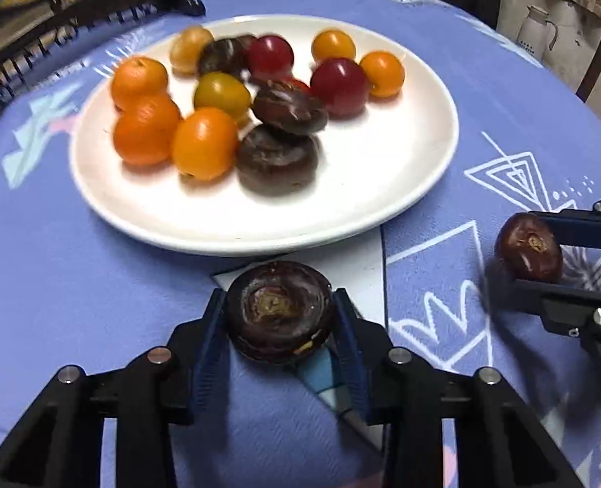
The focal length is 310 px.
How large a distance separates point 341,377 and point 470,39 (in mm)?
406

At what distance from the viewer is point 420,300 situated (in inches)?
5.41

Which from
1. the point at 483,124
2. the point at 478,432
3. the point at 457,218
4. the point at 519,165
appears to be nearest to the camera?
the point at 478,432

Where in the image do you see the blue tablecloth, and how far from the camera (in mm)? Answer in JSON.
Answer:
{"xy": [31, 283], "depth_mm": 135}

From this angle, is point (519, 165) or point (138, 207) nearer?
point (138, 207)

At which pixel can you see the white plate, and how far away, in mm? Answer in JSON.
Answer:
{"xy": [408, 192], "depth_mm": 125}

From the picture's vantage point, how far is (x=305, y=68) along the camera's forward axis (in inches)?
8.91

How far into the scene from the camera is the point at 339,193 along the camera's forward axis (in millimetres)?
160

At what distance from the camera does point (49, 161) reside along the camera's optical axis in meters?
0.189

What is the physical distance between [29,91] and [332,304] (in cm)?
47.5

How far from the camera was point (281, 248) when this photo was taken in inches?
4.42

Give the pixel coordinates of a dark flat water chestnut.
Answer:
[278,310]

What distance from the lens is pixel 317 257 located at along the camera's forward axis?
148 mm

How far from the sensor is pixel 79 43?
0.940 feet

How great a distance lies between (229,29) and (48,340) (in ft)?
0.945

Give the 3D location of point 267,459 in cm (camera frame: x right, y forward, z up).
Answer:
(-1.1, 10.2, -8.7)

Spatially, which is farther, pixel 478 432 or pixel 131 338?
pixel 131 338

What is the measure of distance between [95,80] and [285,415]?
365 mm

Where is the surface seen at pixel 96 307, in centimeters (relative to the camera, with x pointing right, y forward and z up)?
(-10.4, 13.2, -3.5)

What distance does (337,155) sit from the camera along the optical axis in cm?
17.6
